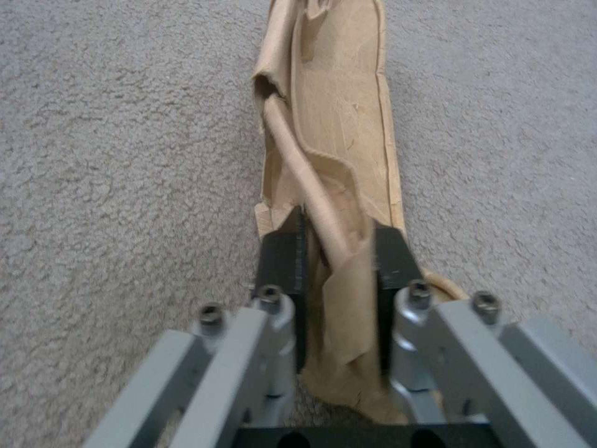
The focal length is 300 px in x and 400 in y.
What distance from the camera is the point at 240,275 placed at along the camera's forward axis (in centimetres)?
14.6

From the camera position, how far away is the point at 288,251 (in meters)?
0.100

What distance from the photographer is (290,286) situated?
0.088m

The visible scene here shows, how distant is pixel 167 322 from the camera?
13.3cm

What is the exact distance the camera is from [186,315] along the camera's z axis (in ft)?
0.444

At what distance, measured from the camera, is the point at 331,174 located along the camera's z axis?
0.396ft

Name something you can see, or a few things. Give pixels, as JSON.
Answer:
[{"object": "scrap", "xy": [336, 124]}]
